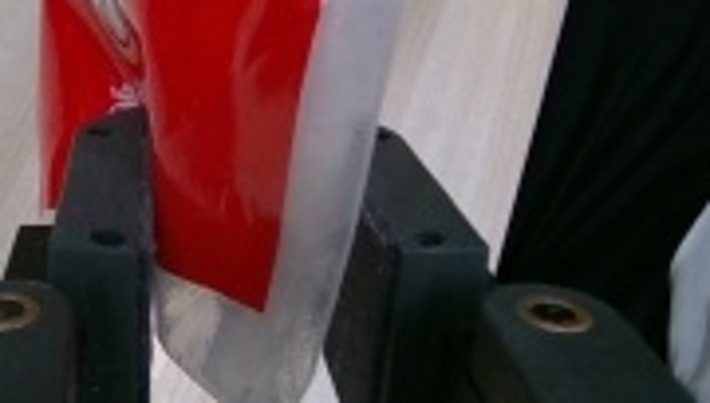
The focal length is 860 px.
- Could you tell me how far apart the point at (530,266) and the point at (132,369) really are? In mm, please.
- Approx. 307 mm
- How far does the point at (530,266) lie from the point of view of this shot? In mm, please.
- Approx. 376 mm
- How far from the camera would you say the point at (132,369) is? In mm, please.
- Approx. 83 mm
- Camera-to-point at (380,215) range? In mm, please.
- Approx. 90 mm
- Report the point-to-point distance between the point at (424,112) and the point at (380,215). In mm, please.
- Approx. 204 mm
- What's the camera depth reading for the point at (424,112)? In mm, please.
- Approx. 291 mm
- How far does the camera sit from the point at (329,235)? In mm, please.
- Approx. 84 mm
